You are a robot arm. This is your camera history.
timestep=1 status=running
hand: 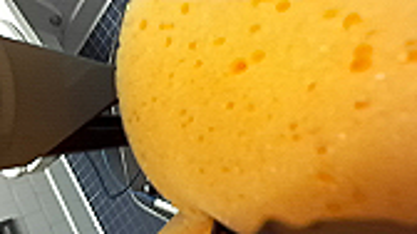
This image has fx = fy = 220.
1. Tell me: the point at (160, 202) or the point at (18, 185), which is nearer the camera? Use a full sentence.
Comparing how far the point at (160, 202) and the point at (18, 185) are from the camera, the nearer is the point at (160, 202).
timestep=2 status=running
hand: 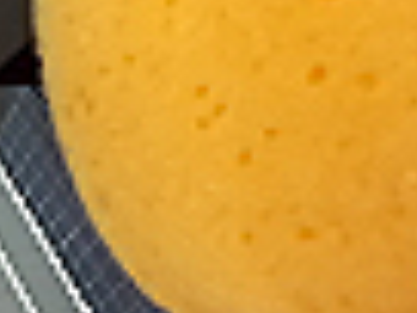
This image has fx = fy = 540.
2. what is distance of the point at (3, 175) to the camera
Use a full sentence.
Measured from the camera, the point at (3, 175) is 130.2 cm away.
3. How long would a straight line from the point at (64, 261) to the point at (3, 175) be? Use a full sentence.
The estimated distance from the point at (3, 175) to the point at (64, 261) is 25.8 cm.
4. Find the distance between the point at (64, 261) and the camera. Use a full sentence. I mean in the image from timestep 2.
The point at (64, 261) appears at a camera distance of 123.3 cm.
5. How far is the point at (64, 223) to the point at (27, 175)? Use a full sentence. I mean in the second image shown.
From the point at (64, 223) to the point at (27, 175) it is 14.9 cm.
